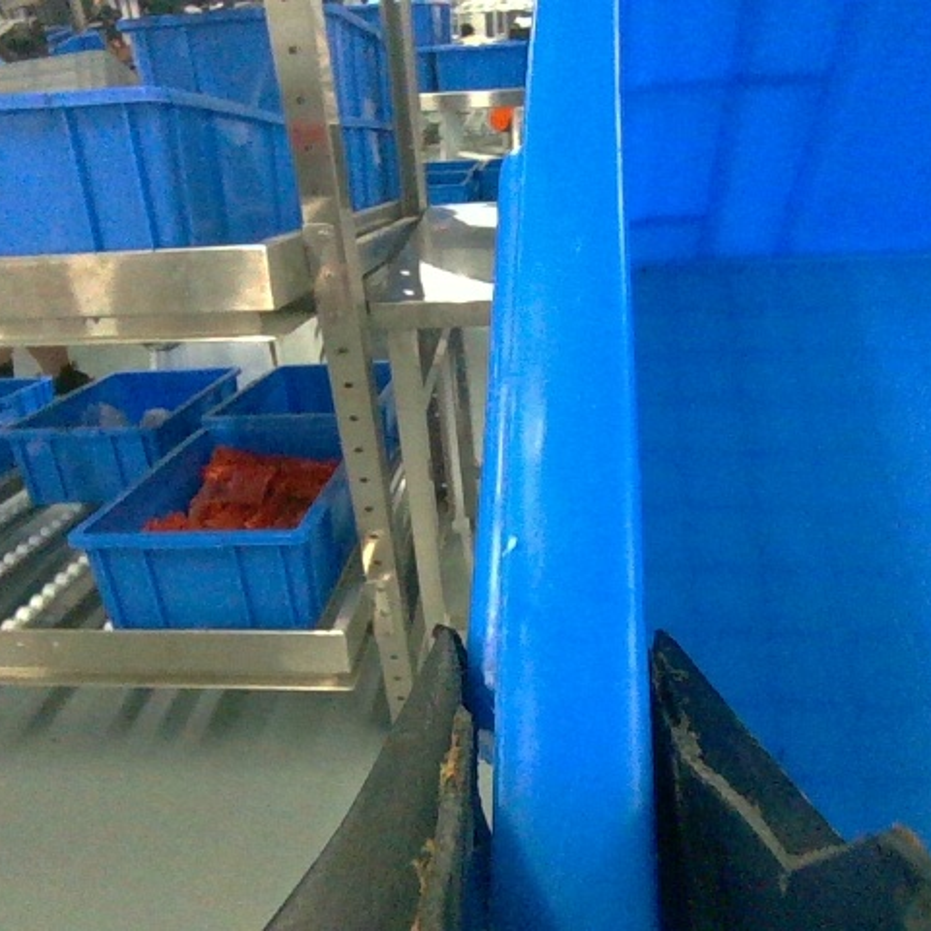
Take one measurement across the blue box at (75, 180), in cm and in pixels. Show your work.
Actual size ≈ 16.0 cm
Opposite edges: (71, 93), (80, 252)
Size in the image = √((80 − 71)² + (252 − 93)²) = 159 px
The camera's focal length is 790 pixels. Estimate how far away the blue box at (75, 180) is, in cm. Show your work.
Depth = focal length × actual size / size in the image = 790 × 16.0 / 159 = 79.5 cm
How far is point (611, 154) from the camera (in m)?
0.113
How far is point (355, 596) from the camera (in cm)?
121.3
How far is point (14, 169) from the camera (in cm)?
83.1
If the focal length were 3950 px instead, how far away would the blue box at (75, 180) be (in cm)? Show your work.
Depth = focal length × actual size / size in the image = 3950 × 16.0 / 159 = 397.5 cm
